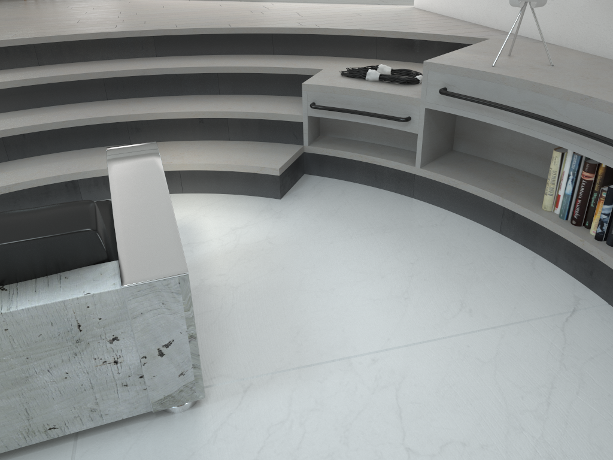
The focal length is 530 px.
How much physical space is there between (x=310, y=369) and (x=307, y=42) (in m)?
2.34

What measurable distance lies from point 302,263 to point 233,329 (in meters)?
0.48

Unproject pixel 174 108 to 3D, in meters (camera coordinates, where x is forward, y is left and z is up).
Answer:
(3.05, 0.76, 0.61)

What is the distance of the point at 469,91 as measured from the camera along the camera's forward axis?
90.6 inches

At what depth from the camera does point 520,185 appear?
2437 mm

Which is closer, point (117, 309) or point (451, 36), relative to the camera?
point (117, 309)

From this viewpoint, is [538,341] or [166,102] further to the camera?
[166,102]

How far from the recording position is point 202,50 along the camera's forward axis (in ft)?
11.5

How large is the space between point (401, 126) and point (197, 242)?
44.6 inches

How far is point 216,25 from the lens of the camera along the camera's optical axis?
11.6 feet

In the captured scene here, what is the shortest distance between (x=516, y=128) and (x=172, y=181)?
170cm

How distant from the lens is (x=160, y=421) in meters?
1.51

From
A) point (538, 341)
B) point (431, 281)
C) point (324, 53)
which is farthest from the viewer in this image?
point (324, 53)

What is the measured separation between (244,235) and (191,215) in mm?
351

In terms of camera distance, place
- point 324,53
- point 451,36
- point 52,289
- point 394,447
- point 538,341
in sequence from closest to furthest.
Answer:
point 52,289, point 394,447, point 538,341, point 451,36, point 324,53

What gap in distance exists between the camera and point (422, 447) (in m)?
1.41

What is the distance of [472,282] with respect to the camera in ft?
6.79

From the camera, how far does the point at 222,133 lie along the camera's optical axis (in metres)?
3.04

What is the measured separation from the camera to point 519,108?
7.00 feet

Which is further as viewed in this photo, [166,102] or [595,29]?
[166,102]

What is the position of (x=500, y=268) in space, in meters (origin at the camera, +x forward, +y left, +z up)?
(2.15, -0.79, -0.22)

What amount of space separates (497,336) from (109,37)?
2.94m

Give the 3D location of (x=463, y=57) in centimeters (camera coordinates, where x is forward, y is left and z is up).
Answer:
(247, -73, 73)
